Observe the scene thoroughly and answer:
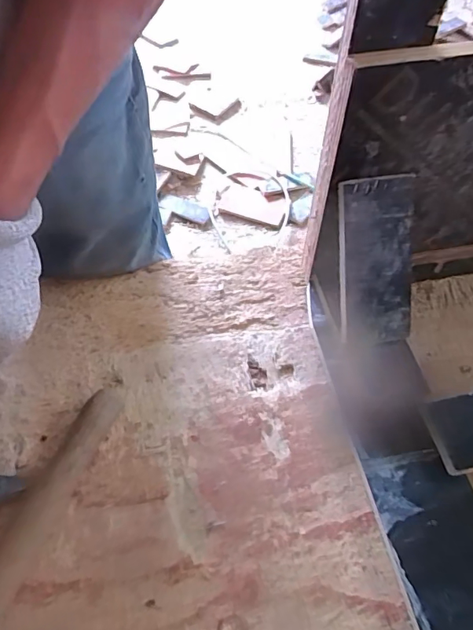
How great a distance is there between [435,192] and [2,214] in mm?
364

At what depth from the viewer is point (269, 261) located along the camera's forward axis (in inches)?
21.86

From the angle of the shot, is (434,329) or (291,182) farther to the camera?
(291,182)

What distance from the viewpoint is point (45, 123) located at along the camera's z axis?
25.9 cm

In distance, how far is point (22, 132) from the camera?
0.26 m

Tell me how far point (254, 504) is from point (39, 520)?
16.7cm

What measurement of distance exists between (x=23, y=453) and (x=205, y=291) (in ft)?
0.78

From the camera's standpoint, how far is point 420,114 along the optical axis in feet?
1.18

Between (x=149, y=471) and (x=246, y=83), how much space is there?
1951 millimetres

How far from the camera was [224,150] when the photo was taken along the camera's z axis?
69.74 inches

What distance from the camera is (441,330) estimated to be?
0.50 metres

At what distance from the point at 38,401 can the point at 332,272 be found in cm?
30.0

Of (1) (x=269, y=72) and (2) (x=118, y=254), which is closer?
(2) (x=118, y=254)

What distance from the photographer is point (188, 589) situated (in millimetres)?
356

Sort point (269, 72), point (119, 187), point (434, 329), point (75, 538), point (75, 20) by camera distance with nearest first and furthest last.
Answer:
1. point (75, 20)
2. point (75, 538)
3. point (119, 187)
4. point (434, 329)
5. point (269, 72)

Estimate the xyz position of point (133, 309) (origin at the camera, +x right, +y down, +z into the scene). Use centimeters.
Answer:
(-11.0, -0.5, 51.5)

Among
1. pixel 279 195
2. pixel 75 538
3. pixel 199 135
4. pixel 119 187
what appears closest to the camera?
pixel 75 538

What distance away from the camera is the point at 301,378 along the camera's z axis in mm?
460

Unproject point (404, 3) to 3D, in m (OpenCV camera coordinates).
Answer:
(0.109, -0.202, 0.310)

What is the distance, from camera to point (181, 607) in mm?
349

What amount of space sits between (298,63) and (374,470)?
2132 millimetres

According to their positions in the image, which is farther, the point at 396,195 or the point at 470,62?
the point at 396,195

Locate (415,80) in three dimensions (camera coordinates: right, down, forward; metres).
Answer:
(0.125, -0.164, 0.334)
